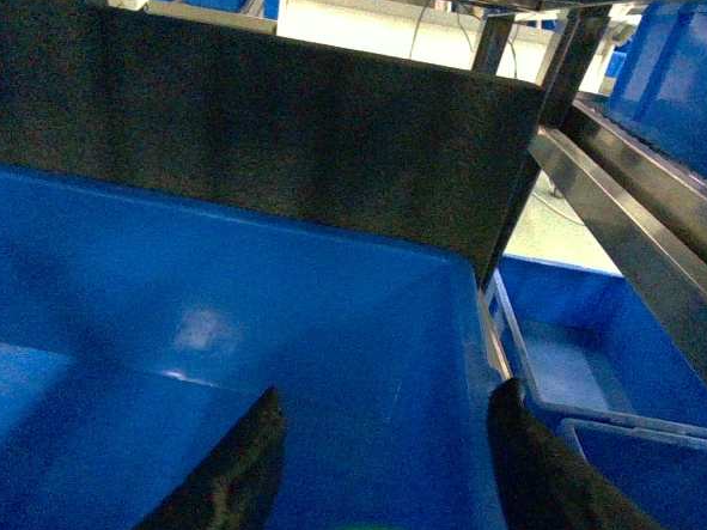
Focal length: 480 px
**Question:** Which way is the container seen at 190,390, left or right of the gripper jaws?
**Answer:** left

**Question:** In gripper-forward terms, how far away is the container seen at 190,390 from the tips?
**Answer:** approximately 22.6 centimetres

